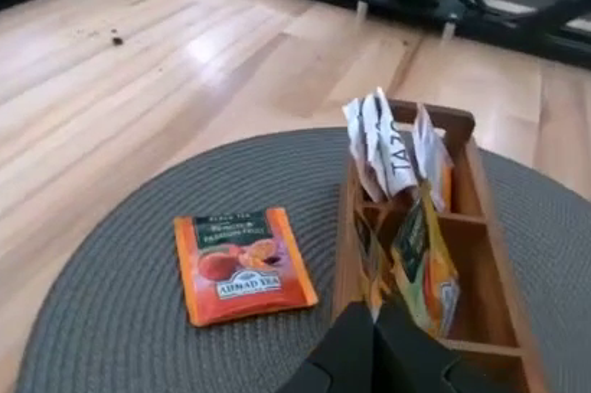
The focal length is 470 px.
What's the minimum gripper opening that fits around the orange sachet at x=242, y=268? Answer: 63mm.
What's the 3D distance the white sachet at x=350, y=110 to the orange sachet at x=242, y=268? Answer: 105mm.
